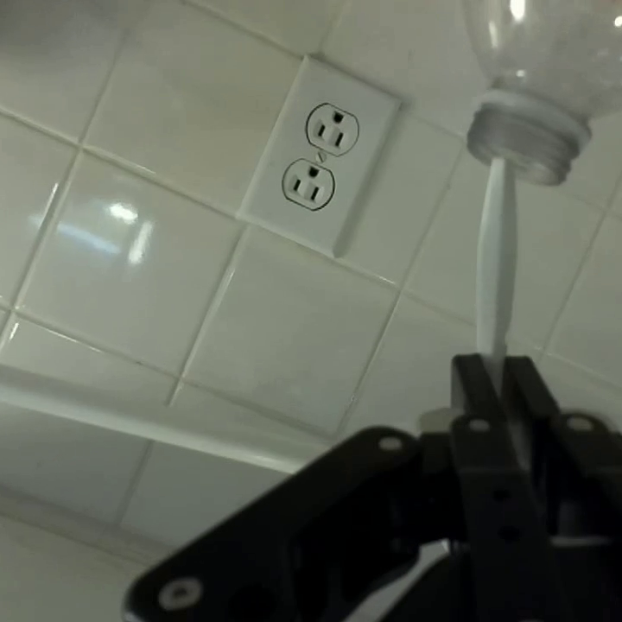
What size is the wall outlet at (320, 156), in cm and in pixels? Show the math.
Real span: about 11.1 cm
Opposite edges: (286, 237), (354, 79)
Span in the image = sqrt((354 - 286)^2 + (237 - 79)^2) = 172 px
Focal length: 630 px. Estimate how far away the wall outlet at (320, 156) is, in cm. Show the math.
Distance from the camera = focal length * real span / span in the image = 630 * 11.1 / 172 = 40.7 cm
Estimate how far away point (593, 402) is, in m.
0.455
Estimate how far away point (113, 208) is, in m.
0.400
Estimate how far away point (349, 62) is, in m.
0.409
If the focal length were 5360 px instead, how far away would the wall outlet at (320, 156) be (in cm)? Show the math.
Distance from the camera = focal length * real span / span in the image = 5360 * 11.1 / 172 = 345.9 cm
